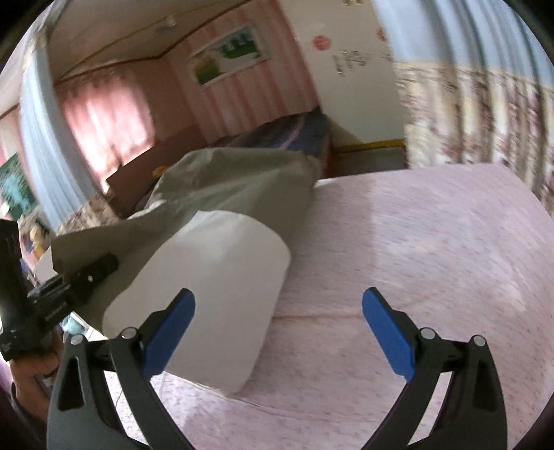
Find the depth of the table located at (415, 242). Measure in centimetres. A rough figure will do. Say it as you would aloud.

Twenty-six centimetres.

Tell me how much more distant the surface at (295, 72) is than the surface at (287, 333). Measure in centimetres. A rough figure will do. Say it as you would aloud.

Two hundred sixteen centimetres.

Work out how far the surface at (118, 266) is from the camera's viewpoint. Measure in centimetres. A rough figure will do. Say it as you would aloud.

Seventeen centimetres.

How far is the surface at (285, 133) away from the table located at (415, 242) in centimetres? A rough figure will do. Say it as you would aloud.

One hundred eighty-nine centimetres.

How far from the camera would you say the surface at (296, 123) is in centimetres? A rough figure will do. Say it as you would aloud.

Two hundred twenty centimetres.

